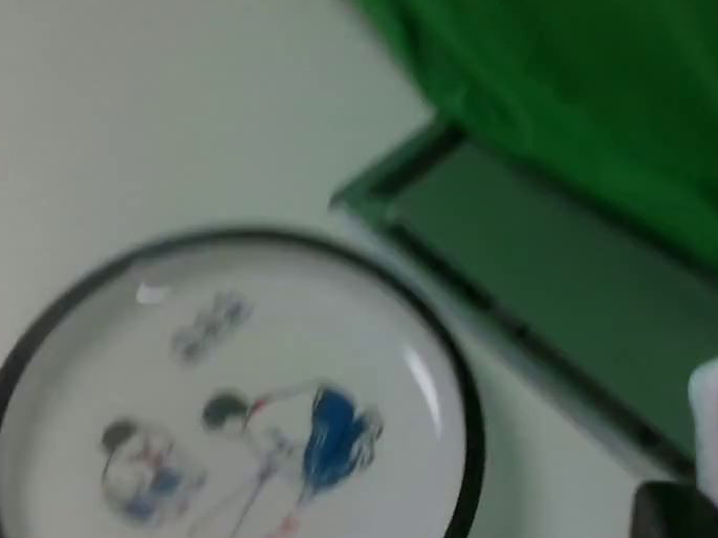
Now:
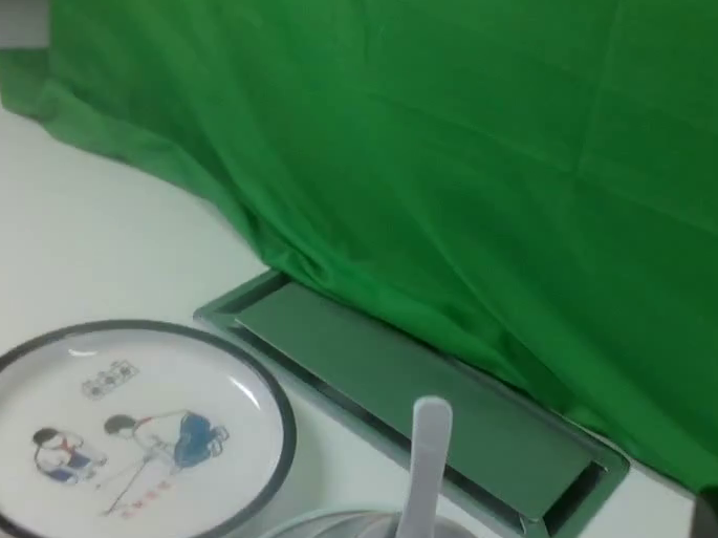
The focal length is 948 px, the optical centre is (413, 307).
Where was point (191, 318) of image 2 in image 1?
[327, 210]
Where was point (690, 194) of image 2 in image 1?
out of view
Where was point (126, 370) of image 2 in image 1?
[235, 310]
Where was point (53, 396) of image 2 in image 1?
[132, 362]
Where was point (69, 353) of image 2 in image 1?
[155, 284]
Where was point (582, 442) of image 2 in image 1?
out of view
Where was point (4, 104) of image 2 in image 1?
out of view
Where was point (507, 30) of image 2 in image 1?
out of view
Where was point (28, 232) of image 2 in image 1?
[99, 81]
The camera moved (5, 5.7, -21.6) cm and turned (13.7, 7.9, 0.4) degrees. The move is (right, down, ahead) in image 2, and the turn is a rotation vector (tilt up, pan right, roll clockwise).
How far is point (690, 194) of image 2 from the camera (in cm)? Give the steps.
In image 1: out of view, so can't triangulate
Estimated depth ≈ 55.0 cm
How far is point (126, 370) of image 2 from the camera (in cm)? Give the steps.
In image 1: (235, 310)
Lens distortion: small
Corrected for the turn = (235, 310) rotated by (-13.7, -7.9, -0.4) degrees = (88, 548)
Parallax in y = 548 - 370 = 178 px
Pixels from centre = 548 - 307 = 241 px
Depth = (focal length * move down - pixels from centre * move ahead) / parallax = (948 * 5.7 - 241 * (-21.6)) / 178 = (5403.6 - (-5205.6)) / 178 = 10609.2 / 178 = 59.6 cm
